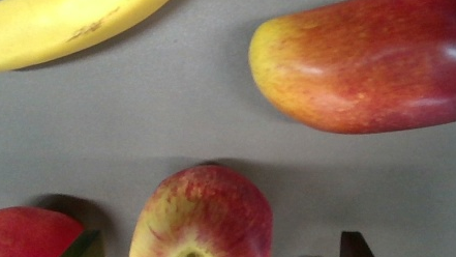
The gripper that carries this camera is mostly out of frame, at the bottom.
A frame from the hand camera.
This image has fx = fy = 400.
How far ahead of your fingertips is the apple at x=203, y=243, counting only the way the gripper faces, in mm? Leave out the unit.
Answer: 13
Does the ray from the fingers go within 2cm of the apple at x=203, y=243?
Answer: Yes
